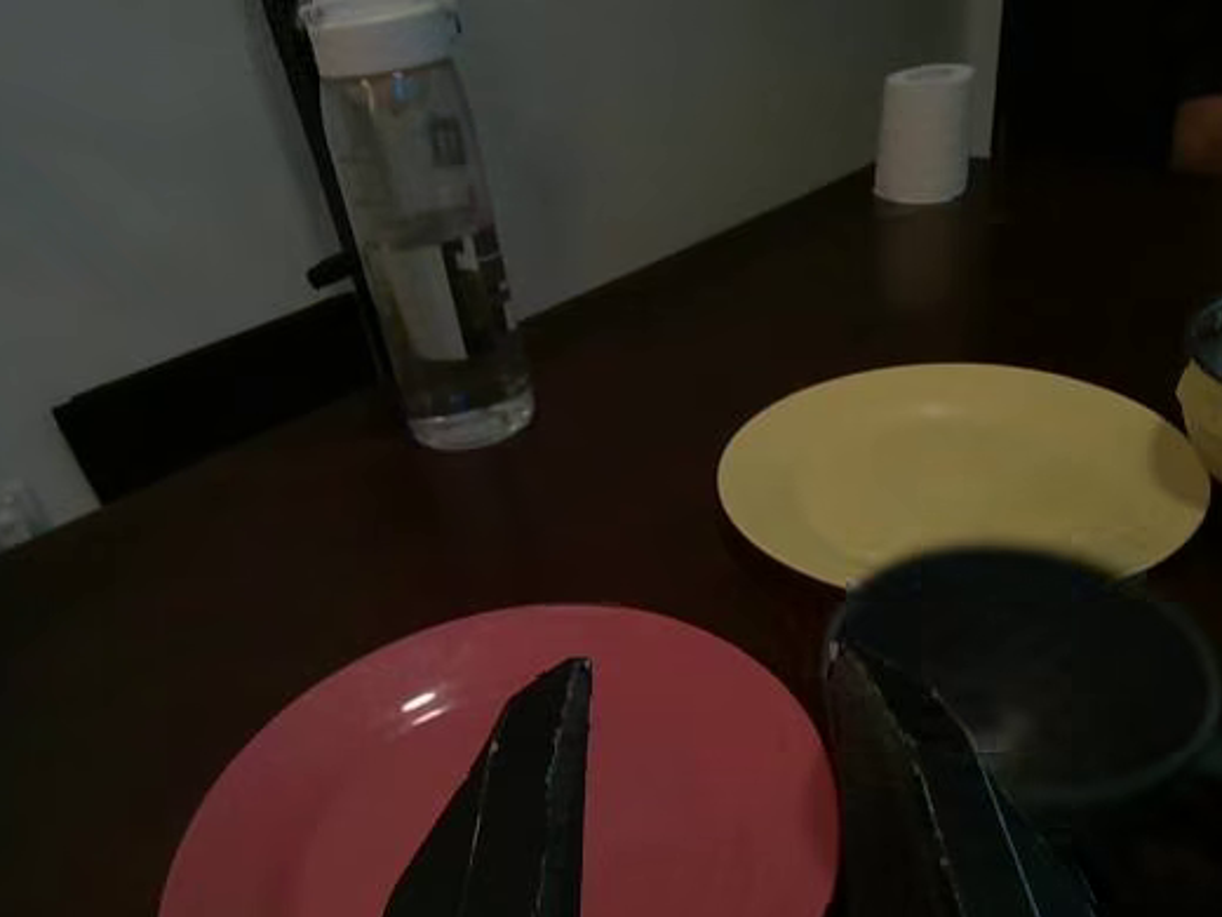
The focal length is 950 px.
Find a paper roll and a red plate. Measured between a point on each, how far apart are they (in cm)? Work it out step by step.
Paper roll: pixel (927, 99), depth ≈ 74.8 cm
Red plate: pixel (710, 833), depth ≈ 28.0 cm
Difference across the image ≈ 48.7 cm
Depth difference = 74.8 − 28.0 = 46.8 cm
Total distance = √(difference across the image² + depth difference²) = √(48.7² + 46.8²) = 67.5 cm
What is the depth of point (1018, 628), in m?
0.268
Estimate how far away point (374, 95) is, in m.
0.424
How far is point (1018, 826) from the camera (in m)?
0.077
